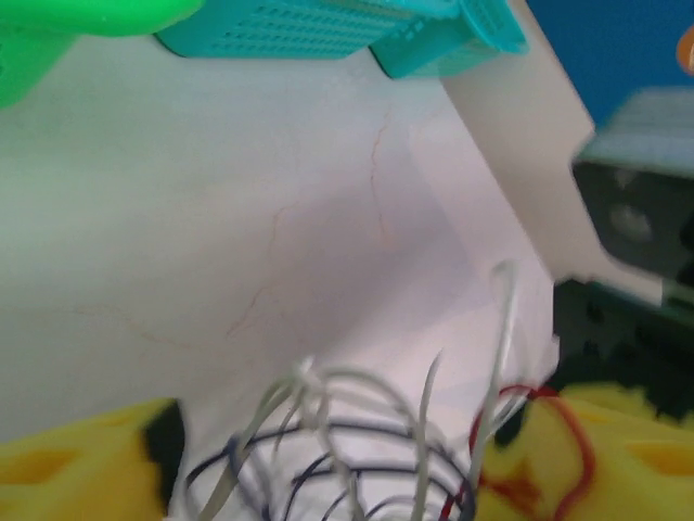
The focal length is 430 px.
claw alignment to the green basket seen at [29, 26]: 2.9 inches to the left, then 3.1 inches up
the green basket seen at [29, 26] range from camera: 3.8 inches
